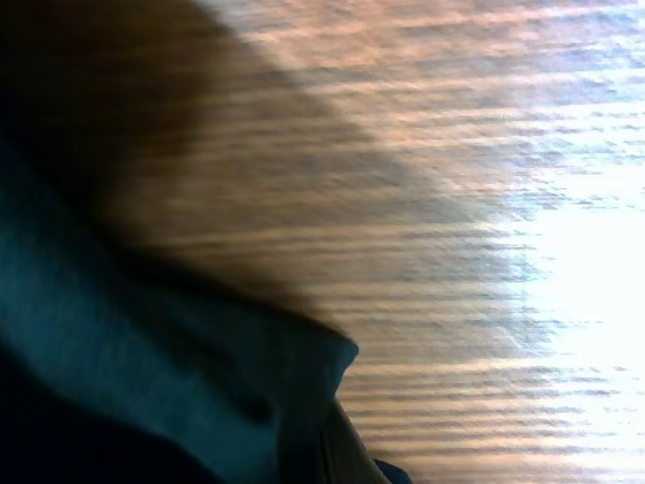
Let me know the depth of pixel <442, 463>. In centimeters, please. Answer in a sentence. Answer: Pixel <442, 463> is at a depth of 11.0 cm.
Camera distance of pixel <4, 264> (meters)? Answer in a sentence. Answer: The distance from the camera to pixel <4, 264> is 0.078 m.
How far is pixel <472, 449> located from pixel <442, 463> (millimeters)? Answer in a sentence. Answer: From pixel <472, 449> to pixel <442, 463> it is 9 mm.
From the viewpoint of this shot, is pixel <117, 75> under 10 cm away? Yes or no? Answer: yes
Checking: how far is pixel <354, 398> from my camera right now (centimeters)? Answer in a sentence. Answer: Pixel <354, 398> sits 10.1 cm from the camera.
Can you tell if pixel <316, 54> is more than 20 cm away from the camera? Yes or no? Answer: no
